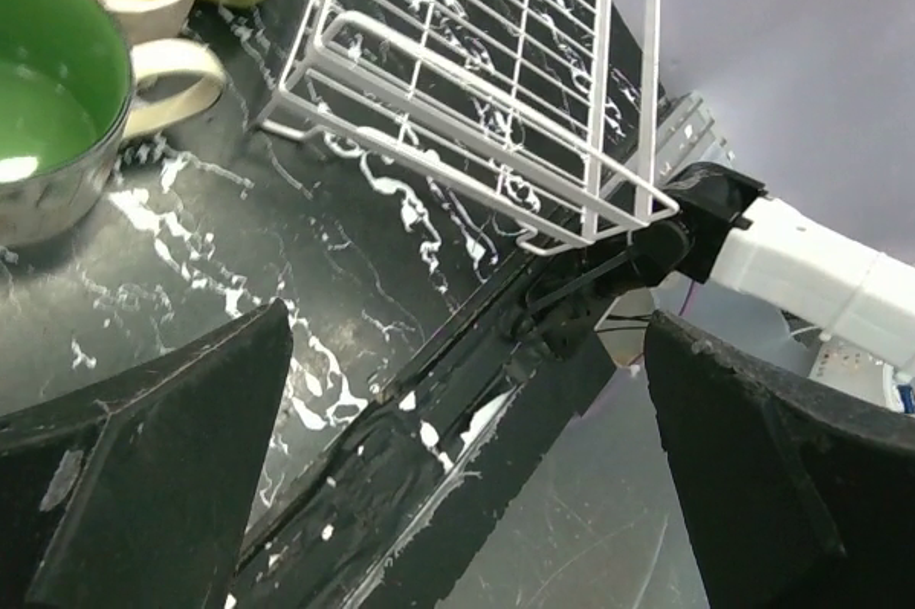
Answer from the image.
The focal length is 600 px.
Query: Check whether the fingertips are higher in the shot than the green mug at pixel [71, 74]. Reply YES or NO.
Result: NO
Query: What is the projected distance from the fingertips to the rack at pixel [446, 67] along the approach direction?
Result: 18.4 centimeters
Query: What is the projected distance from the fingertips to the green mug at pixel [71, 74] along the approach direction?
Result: 17.4 centimeters
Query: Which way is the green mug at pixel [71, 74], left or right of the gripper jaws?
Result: Left
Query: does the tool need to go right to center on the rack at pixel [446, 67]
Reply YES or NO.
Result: NO
